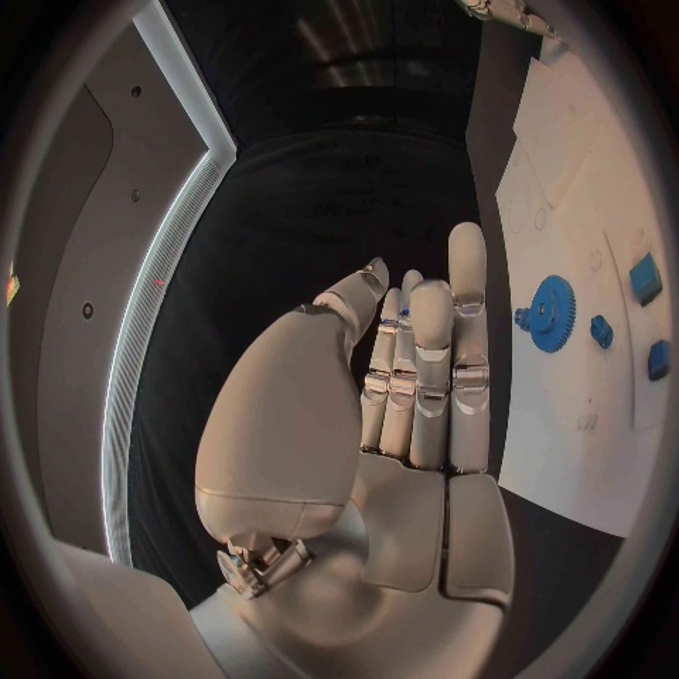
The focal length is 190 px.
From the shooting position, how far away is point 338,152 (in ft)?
2.859

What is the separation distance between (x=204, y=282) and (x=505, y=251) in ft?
3.969

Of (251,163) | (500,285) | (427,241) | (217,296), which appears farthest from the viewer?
(251,163)

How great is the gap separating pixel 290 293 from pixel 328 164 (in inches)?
24.78

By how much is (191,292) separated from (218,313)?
0.319m

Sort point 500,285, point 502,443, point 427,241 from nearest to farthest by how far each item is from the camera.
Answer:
point 502,443, point 500,285, point 427,241

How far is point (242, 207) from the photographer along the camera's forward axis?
0.950m

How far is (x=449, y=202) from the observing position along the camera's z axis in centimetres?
65.5

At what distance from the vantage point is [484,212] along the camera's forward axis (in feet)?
1.003

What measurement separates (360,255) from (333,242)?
0.124m

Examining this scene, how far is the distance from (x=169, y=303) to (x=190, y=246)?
0.339m

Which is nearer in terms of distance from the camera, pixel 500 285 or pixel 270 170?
pixel 500 285

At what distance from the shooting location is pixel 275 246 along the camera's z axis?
2.612ft

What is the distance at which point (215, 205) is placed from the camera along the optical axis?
3.466 ft

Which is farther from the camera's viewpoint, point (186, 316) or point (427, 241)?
point (186, 316)

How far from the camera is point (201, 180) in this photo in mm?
1040

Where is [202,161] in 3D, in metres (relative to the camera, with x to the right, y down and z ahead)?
(-1.078, -1.114, 1.013)

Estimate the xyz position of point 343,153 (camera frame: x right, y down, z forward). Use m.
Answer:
(0.004, -0.814, 0.860)

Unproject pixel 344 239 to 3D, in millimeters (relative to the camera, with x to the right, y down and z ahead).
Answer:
(8, -319, 719)

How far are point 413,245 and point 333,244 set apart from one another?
12.14 inches

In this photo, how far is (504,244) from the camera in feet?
0.761

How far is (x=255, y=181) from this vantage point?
0.990 m

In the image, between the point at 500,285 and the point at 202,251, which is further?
the point at 202,251
